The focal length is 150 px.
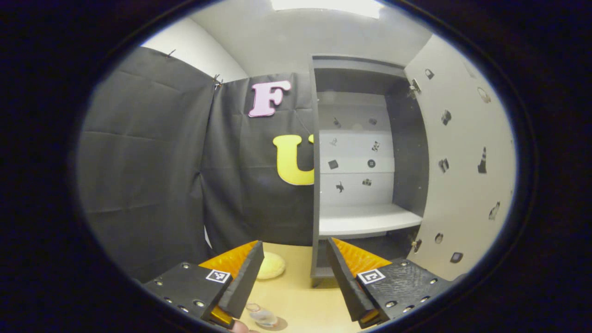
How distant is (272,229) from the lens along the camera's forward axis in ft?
2.661

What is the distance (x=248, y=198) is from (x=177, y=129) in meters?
0.662

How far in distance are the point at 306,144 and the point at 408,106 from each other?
0.560 metres

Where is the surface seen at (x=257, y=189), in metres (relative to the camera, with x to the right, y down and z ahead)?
(-0.214, 0.133, 0.817)

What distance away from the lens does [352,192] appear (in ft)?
2.024

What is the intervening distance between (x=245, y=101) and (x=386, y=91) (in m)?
0.874

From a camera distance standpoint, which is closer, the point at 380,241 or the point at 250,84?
the point at 380,241

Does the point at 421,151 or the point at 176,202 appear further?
the point at 176,202

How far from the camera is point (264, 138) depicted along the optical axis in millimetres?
839

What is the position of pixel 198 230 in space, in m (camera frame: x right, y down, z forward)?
(-0.623, 0.451, 0.726)

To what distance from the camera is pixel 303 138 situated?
807 mm

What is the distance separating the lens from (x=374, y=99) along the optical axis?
590 mm

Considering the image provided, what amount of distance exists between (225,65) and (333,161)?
2180mm

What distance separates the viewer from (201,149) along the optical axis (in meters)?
0.858

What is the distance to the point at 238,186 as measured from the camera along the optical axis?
2.742 ft

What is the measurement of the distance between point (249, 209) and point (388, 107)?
39.03 inches

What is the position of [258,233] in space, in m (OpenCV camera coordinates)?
(-0.231, 0.461, 0.824)

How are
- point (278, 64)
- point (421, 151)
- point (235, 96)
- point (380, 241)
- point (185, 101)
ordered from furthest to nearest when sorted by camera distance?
1. point (278, 64)
2. point (235, 96)
3. point (185, 101)
4. point (380, 241)
5. point (421, 151)

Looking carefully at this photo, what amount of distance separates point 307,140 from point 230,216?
2.370 feet

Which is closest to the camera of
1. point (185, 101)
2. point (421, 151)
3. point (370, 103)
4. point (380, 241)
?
point (421, 151)

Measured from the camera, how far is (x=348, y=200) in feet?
2.039

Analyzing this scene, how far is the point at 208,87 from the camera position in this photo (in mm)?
876

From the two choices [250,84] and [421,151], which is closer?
[421,151]
